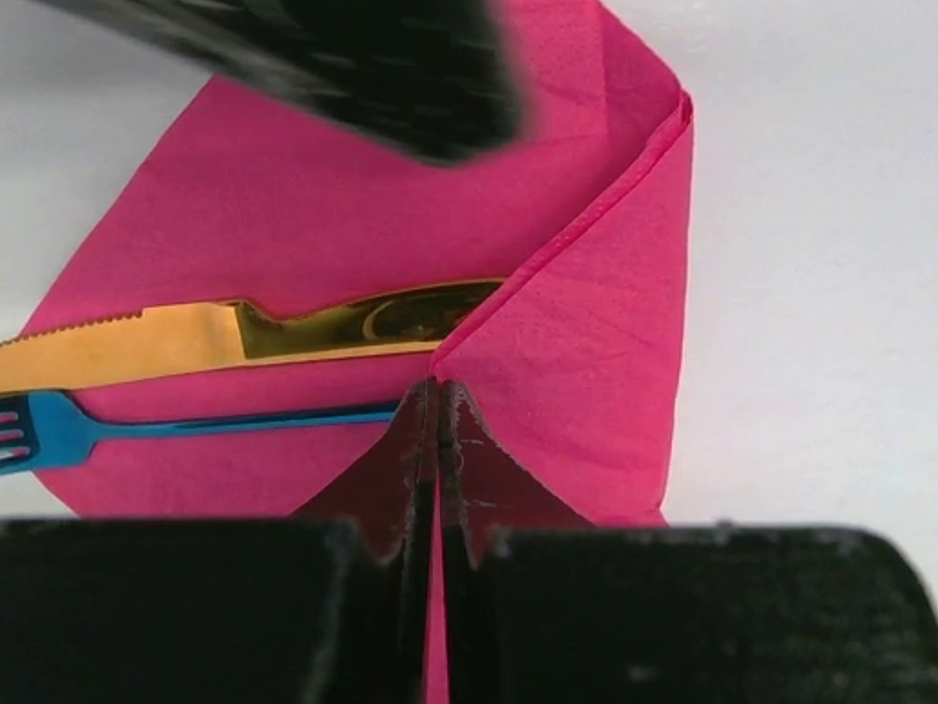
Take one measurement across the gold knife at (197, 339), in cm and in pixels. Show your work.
Actual size ≈ 1.9 cm
Opposite edges: (194, 303), (201, 372)
Size in pixels = √((201 − 194)² + (372 − 303)²) = 69 px
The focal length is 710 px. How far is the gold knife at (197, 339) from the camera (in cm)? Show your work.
Distance = focal length × actual size / size in pixels = 710 × 1.9 / 69 = 19.6 cm
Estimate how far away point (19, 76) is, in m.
0.193
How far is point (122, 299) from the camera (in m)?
0.197
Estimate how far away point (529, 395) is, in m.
0.181
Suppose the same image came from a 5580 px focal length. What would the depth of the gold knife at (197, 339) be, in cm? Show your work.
Distance = focal length × actual size / size in pixels = 5580 × 1.9 / 69 = 153.7 cm
